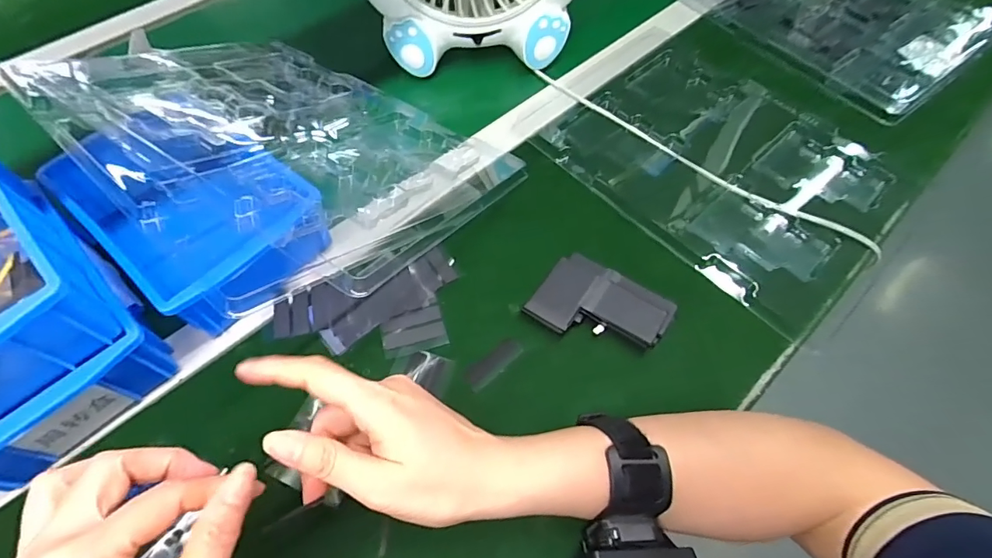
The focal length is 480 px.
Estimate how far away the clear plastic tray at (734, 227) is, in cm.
46.3
